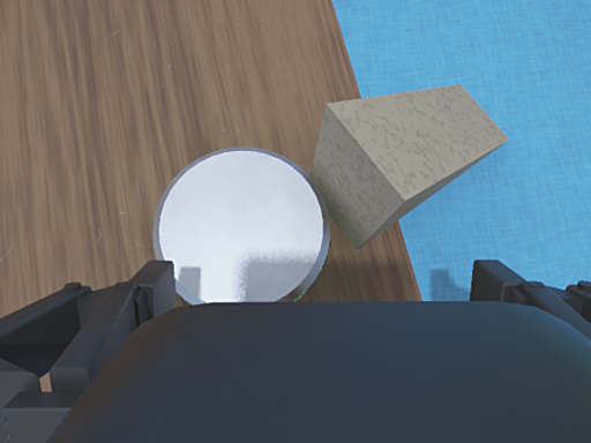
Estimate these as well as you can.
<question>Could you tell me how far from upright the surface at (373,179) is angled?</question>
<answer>0°</answer>
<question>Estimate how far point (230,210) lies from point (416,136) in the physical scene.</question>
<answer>9cm</answer>
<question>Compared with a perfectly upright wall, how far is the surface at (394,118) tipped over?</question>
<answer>52°</answer>
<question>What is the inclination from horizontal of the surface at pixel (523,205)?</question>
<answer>0°</answer>
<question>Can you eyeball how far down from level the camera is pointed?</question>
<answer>75°</answer>
